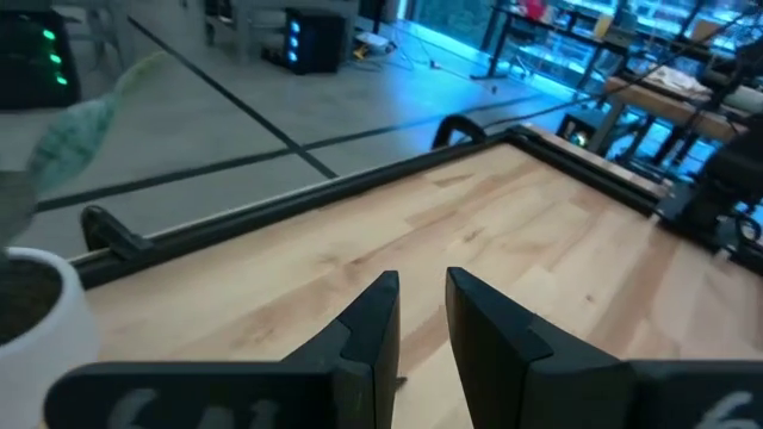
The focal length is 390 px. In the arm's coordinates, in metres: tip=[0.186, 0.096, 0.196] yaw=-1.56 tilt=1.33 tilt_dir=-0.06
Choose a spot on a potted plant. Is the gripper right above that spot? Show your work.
Potted plant: at (49, 329)
Where the gripper would land: below the picture
Gap right in the picture ≈ -0.170 m
Gap up in the picture ≈ 0.063 m
Picture right, in the arm's axes = (cos(yaw), sin(yaw)) = (cos(-1.56), sin(-1.56)) = (0.011, -1.000)
Picture up, in the arm's axes = (-sin(yaw), cos(yaw)) = (1.000, 0.011)
Move = gap right × picture right + gap up × picture up = -0.170 × (0.011, -1.000) + 0.063 × (1.000, 0.011) = (0.061, 0.171) m
Goal = tip + move = (0.186, 0.096) + (0.061, 0.171) = (0.247, 0.267) m
Length of the move = √(0.061² + 0.171²) = 0.182 m
Lined up (within 0.02 m)? 0.182 ≥ 0.02, so no
